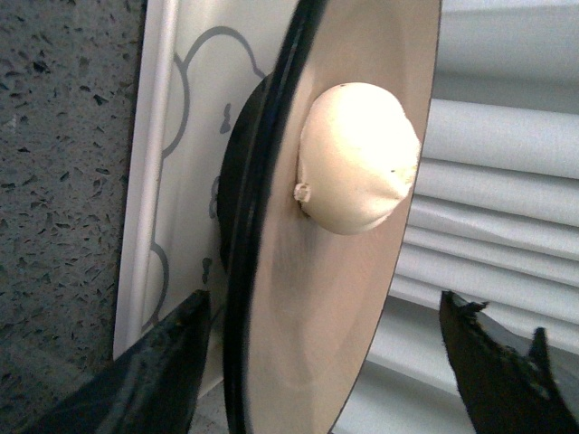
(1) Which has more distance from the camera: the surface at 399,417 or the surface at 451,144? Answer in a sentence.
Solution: Of the surface at 451,144 and the surface at 399,417, the more remote from the camera is the surface at 399,417.
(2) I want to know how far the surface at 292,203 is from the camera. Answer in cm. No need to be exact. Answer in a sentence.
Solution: The surface at 292,203 has a depth from the camera of 13 cm.
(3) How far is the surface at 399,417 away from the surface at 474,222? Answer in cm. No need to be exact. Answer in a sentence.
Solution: Taking depth into account, the surface at 399,417 and the surface at 474,222 are 24 cm apart.
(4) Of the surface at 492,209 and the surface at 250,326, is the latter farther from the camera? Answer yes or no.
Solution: No
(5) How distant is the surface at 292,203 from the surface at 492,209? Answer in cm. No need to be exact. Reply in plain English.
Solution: Straight-line distance, the surface at 492,209 to the surface at 292,203: 27 cm.
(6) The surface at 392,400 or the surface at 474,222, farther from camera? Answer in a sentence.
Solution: Between the surface at 474,222 and the surface at 392,400, the one that lies farther from the camera is the surface at 392,400.
